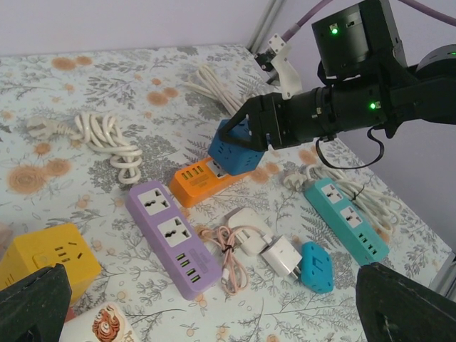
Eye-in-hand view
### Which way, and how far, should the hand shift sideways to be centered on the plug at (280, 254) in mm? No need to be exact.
Right: 99 mm.

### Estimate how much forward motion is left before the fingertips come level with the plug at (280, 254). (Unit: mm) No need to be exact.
Approximately 267 mm.

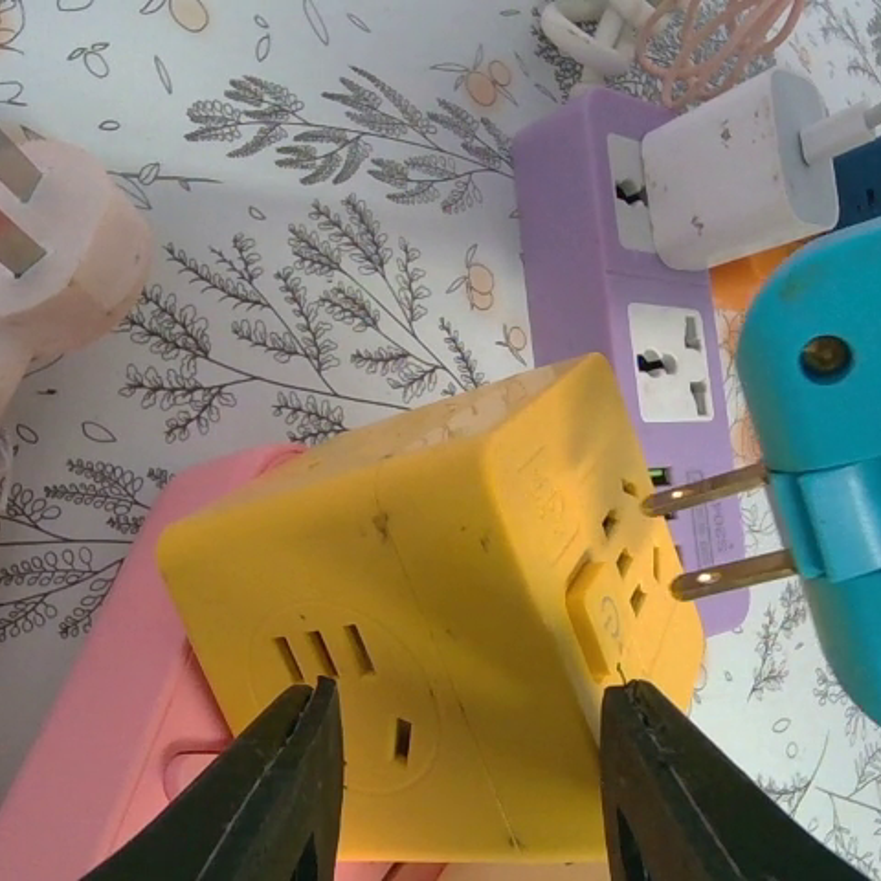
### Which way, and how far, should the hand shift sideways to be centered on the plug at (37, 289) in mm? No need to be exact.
Left: 71 mm.

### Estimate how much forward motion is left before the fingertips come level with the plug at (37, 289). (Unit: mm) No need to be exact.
Approximately 56 mm.

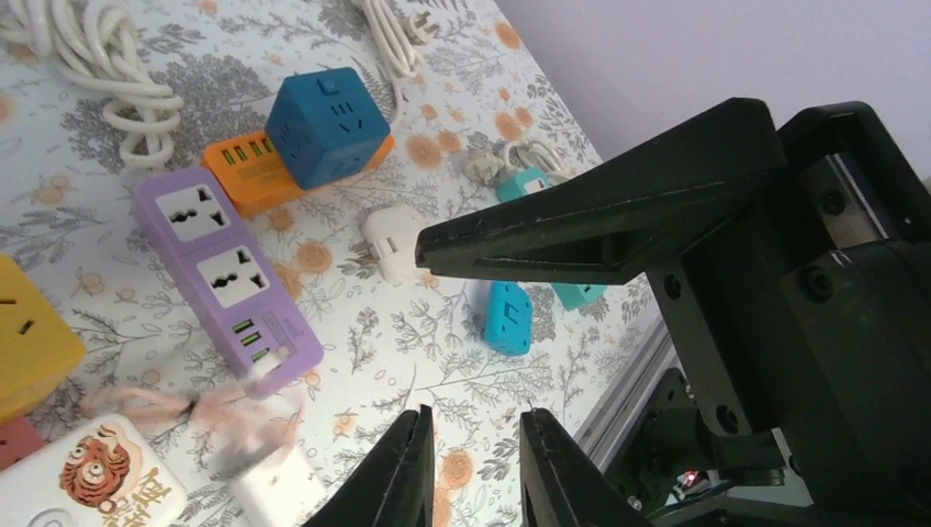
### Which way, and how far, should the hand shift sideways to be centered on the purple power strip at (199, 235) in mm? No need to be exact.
Left: 178 mm.

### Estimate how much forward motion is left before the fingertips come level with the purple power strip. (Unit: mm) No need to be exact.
Approximately 209 mm.

